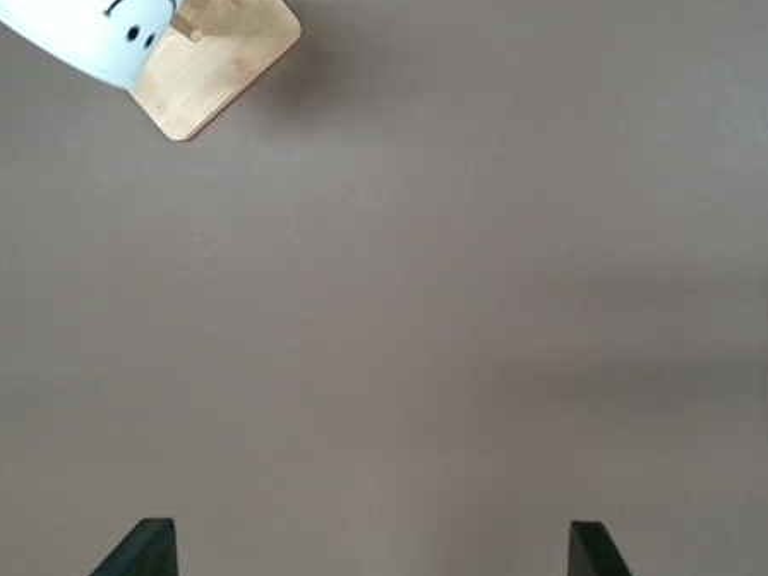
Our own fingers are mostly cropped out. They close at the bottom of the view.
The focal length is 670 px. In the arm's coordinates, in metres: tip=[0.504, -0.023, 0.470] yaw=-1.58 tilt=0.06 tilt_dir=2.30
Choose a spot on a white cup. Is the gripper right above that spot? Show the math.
White cup: at (95, 2)
Where the gripper would land: (427, 306)
Error right in the image ≈ -0.152 m
Error up in the image ≈ 0.193 m
Image right, in the arm's axes = (cos(yaw), sin(yaw)) = (cos(-1.58), sin(-1.58)) = (-0.009, -1.000)
Image up, in the arm's axes = (-sin(yaw), cos(yaw)) = (1.000, -0.009)
Move = error right * image right + error up * image up = -0.152 * (-0.009, -1.000) + 0.193 * (1.000, -0.009) = (0.194, 0.150) m
Goal = tip + move = (0.504, -0.023) + (0.194, 0.150) = (0.698, 0.127) m
Distance to move = sqrt(0.194^2 + 0.150^2) = 0.245 m
Lined up (within 0.02 m)? 0.245 >= 0.02, so no
